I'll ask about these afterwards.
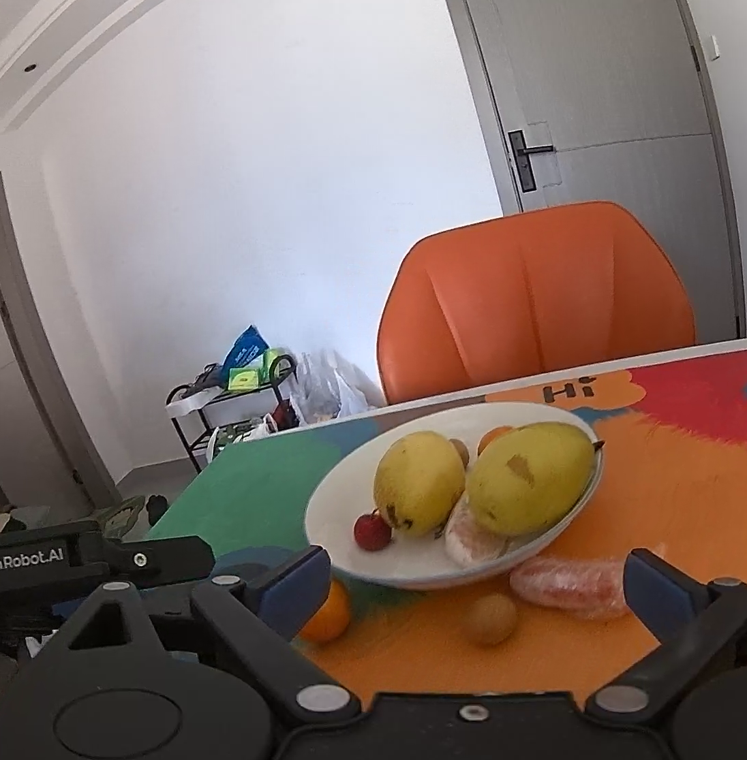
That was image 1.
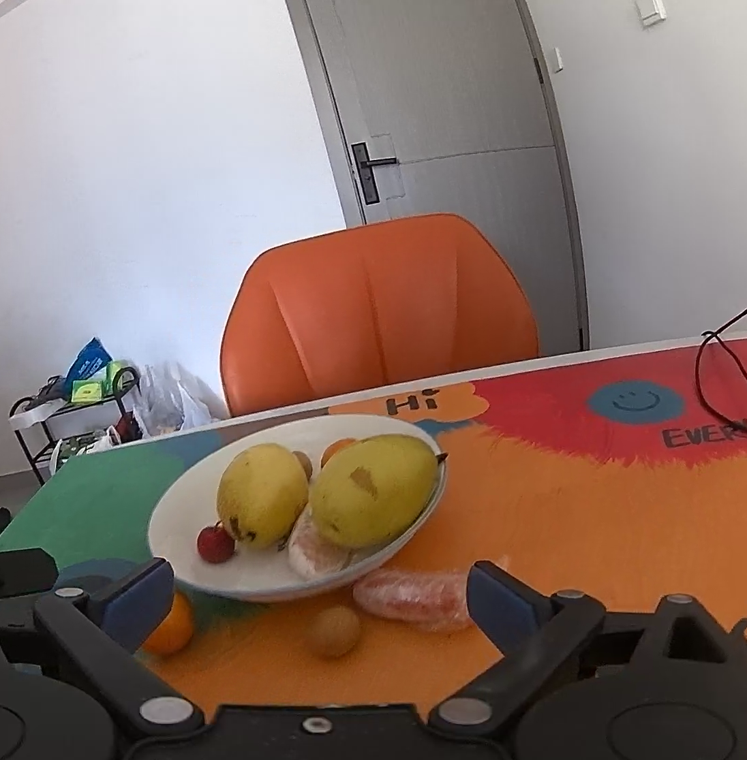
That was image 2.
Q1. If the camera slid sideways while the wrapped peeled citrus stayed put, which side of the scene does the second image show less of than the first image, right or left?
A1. left

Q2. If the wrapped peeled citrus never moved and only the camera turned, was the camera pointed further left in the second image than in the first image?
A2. no

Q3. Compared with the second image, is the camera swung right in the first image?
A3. no

